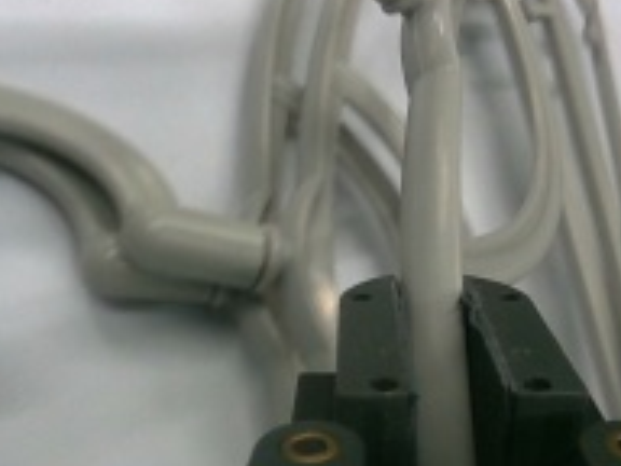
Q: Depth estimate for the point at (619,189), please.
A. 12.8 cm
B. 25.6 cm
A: B
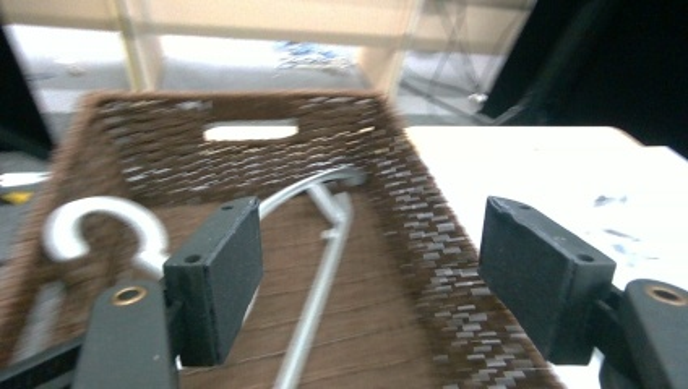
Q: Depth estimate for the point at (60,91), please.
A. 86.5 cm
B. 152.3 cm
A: B
